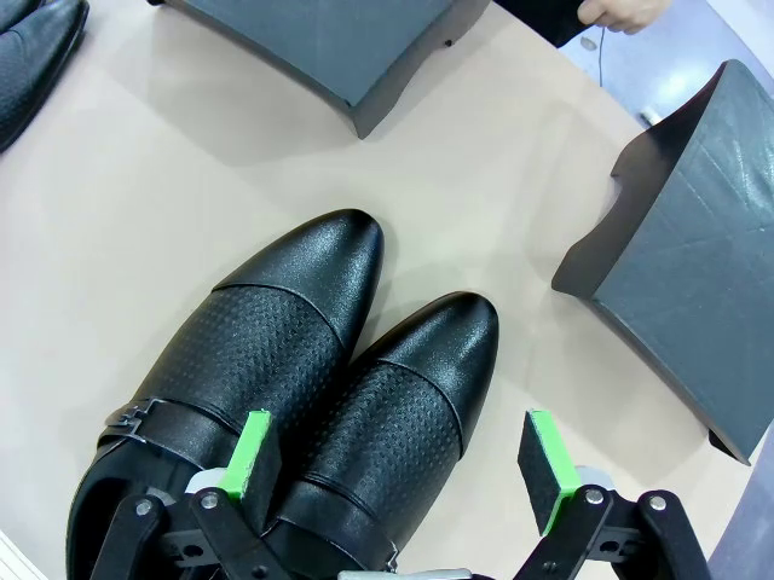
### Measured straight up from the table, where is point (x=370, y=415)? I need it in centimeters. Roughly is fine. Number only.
6

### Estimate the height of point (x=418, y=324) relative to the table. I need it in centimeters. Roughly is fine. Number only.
3

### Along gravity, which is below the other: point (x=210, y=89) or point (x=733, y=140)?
point (x=210, y=89)

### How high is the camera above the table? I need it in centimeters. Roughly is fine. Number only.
26

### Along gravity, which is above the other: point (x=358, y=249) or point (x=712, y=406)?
point (x=712, y=406)

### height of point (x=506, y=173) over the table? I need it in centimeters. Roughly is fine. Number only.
0

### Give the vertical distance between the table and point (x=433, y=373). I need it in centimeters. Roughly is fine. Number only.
5

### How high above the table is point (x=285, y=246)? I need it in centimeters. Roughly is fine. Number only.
3

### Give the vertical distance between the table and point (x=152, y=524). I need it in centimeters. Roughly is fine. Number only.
16

